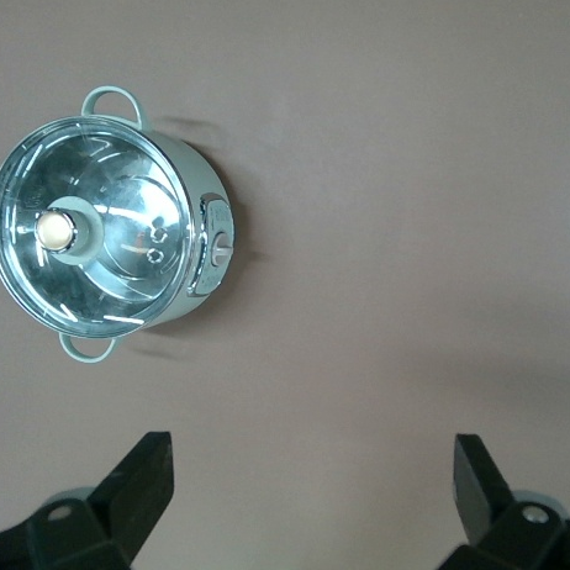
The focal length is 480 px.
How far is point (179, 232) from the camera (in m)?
0.592
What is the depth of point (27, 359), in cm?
69.9
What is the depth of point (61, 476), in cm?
71.6
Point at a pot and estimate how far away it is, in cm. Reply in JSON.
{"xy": [126, 190], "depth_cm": 59.7}
